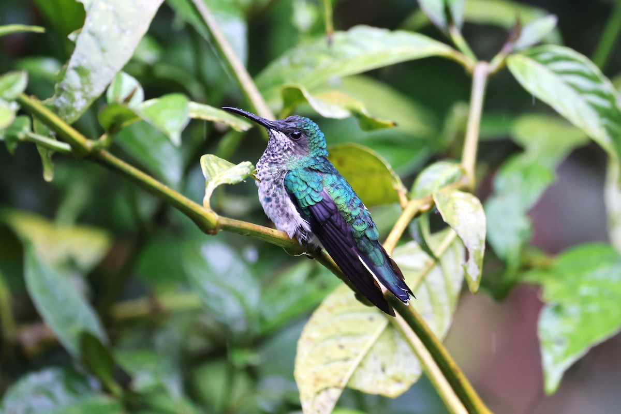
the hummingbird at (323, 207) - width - 2.8 cm
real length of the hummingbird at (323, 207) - 9.6 cm
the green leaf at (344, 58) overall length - 9.3 cm
